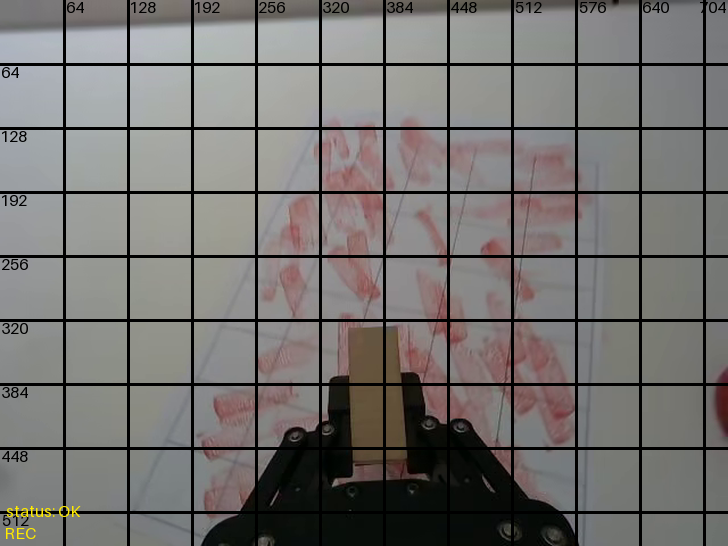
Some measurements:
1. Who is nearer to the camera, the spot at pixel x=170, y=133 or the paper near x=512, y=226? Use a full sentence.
The spot at pixel x=170, y=133 and the paper near x=512, y=226 differ in depth, and the closer of them is the paper near x=512, y=226.
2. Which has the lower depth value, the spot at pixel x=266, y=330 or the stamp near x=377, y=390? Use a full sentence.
Comparing the spot at pixel x=266, y=330 and the stamp near x=377, y=390, the smaller distance from the camera belongs to the stamp near x=377, y=390.
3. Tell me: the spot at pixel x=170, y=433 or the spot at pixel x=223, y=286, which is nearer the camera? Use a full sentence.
Weighing the spot at pixel x=170, y=433 against the spot at pixel x=223, y=286 for camera distance, the nearer is the spot at pixel x=170, y=433.
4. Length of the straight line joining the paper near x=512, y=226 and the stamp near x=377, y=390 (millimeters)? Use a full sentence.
The distance separating the paper near x=512, y=226 and the stamp near x=377, y=390 is roughly 155mm.
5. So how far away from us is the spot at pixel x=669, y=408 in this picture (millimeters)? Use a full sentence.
From where the picture was taken, the spot at pixel x=669, y=408 is about 205mm away.
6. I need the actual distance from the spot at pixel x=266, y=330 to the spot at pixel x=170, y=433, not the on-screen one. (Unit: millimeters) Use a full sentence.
A string stretched from the spot at pixel x=266, y=330 to the spot at pixel x=170, y=433 would measure 70mm.
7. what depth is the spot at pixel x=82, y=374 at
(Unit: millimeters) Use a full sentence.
From the lens, the spot at pixel x=82, y=374 is about 248mm away.
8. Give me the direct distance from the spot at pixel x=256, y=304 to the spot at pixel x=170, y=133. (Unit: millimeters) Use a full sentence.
The 3D distance between the spot at pixel x=256, y=304 and the spot at pixel x=170, y=133 comes to 171mm.
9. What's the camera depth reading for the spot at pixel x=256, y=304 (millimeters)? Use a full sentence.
In camera coordinates, the spot at pixel x=256, y=304 has a depth of 257mm.
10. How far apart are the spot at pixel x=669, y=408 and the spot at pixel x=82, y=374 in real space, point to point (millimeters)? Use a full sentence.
The vector from the spot at pixel x=669, y=408 to the spot at pixel x=82, y=374 has a length of 301mm.
